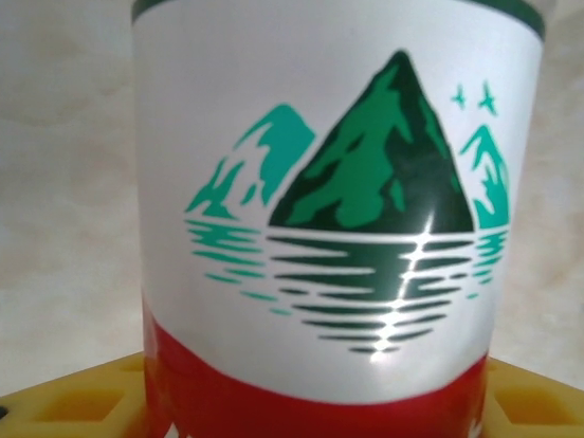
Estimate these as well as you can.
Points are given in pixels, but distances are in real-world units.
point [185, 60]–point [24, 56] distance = 18.3 cm
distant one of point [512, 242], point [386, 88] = point [512, 242]
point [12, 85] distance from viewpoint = 18.9 cm
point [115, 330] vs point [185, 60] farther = point [115, 330]
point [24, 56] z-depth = 19.2 cm
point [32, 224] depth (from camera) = 18.8 cm
